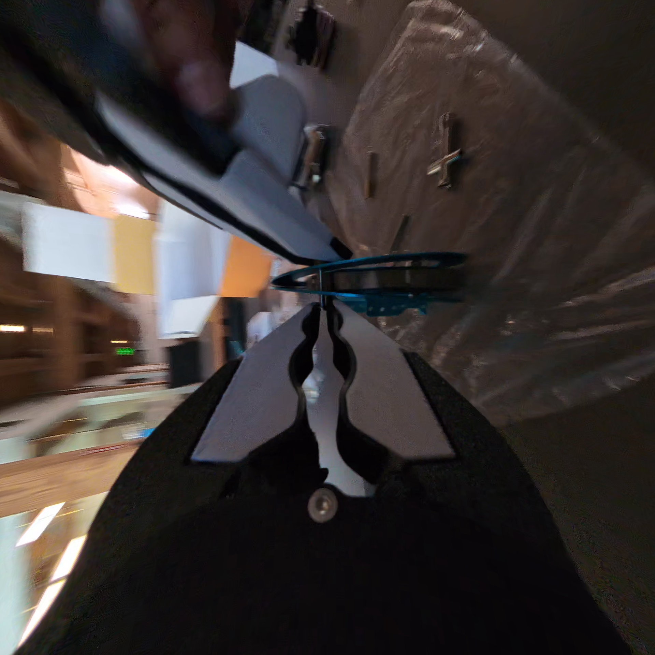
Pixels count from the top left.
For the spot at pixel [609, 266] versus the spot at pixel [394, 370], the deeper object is the spot at pixel [609, 266].
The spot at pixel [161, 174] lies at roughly 12.3 centimeters from the camera.
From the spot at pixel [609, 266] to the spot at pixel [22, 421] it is 544.8 centimeters.
